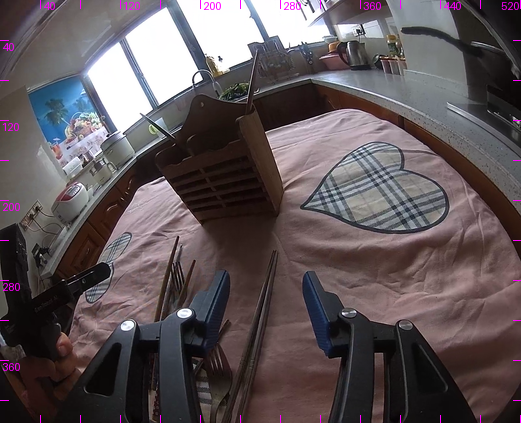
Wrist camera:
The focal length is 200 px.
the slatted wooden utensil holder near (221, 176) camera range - 9.8 inches
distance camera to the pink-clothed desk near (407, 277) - 5.8 inches
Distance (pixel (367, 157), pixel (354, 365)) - 12.3 inches
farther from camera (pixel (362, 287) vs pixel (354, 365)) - Pixel (362, 287)
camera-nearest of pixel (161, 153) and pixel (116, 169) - Pixel (161, 153)
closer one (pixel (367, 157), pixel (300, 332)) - Pixel (300, 332)
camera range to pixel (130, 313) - 9.1 inches
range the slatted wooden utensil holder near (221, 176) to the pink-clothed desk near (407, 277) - 9.4 inches
